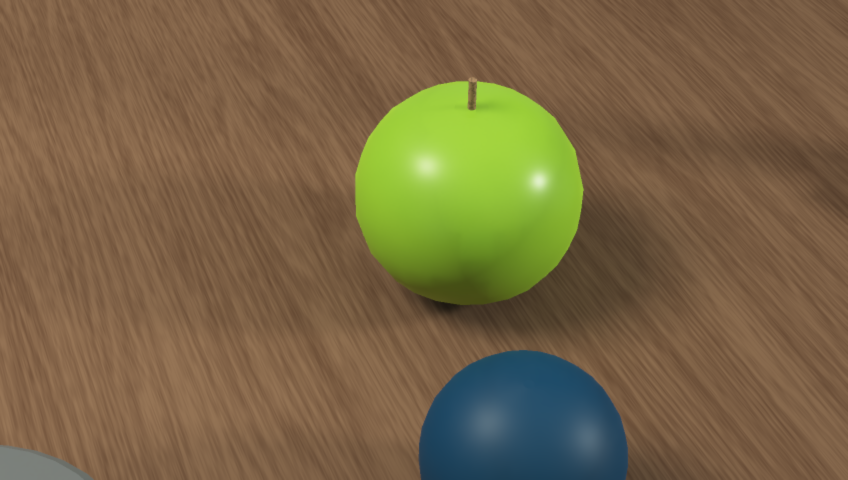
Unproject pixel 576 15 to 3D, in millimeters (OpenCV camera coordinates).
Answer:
(64, -95, 557)

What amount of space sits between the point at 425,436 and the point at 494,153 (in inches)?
3.59

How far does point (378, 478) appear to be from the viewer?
373 mm

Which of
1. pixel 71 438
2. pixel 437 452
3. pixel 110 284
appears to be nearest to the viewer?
pixel 437 452

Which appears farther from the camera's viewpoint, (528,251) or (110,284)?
(110,284)

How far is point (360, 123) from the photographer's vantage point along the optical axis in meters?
0.499

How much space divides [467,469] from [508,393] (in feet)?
0.069

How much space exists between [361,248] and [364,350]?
48 millimetres

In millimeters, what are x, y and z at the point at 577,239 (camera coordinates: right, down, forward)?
(52, 0, 450)

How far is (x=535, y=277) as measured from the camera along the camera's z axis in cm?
40.3

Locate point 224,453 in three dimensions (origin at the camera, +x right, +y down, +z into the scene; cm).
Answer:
(-5.7, 6.1, 37.9)

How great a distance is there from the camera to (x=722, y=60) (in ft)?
1.747

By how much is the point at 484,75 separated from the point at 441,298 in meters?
0.145

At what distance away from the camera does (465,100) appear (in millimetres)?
397

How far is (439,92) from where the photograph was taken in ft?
1.323

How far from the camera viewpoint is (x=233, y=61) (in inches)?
20.83

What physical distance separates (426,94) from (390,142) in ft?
0.071

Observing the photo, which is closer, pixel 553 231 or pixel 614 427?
pixel 614 427

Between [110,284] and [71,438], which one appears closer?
[71,438]

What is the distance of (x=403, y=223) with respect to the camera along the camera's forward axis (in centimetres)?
38.8

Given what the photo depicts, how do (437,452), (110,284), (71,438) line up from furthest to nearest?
(110,284) > (71,438) > (437,452)

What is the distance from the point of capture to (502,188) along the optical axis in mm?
382

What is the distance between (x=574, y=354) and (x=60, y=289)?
16.8 cm
